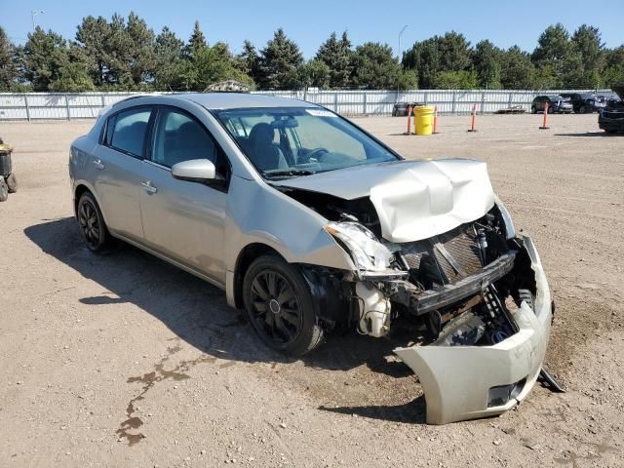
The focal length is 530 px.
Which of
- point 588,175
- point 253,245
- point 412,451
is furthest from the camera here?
point 588,175

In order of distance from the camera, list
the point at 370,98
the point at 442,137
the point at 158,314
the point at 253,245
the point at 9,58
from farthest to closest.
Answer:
the point at 9,58, the point at 370,98, the point at 442,137, the point at 158,314, the point at 253,245

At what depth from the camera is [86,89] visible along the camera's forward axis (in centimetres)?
5078

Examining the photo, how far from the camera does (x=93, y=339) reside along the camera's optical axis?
13.4 feet

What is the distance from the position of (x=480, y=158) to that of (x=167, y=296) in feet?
36.0

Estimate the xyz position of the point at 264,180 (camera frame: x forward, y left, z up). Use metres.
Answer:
(3.78, 0.34, 0.38)

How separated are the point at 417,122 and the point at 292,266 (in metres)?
21.2

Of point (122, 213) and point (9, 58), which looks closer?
point (122, 213)

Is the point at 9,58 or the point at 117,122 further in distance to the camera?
the point at 9,58

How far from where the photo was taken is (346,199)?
10.7 ft

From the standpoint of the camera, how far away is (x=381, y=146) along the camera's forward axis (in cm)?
492

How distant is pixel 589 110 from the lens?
40.7m

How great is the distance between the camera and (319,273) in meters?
3.46

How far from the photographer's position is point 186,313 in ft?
14.8

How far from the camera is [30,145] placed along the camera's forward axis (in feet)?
63.0

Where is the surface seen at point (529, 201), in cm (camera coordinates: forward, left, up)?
(859, -354, 53)

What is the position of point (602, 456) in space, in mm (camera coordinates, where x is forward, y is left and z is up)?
(2736, -1501, -1153)

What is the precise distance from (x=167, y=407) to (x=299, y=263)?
3.93 ft

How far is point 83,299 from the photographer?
4.84m

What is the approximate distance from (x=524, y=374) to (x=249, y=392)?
1649mm

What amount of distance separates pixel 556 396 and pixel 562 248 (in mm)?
3294

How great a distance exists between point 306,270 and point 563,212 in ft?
19.0

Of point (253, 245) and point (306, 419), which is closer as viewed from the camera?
point (306, 419)
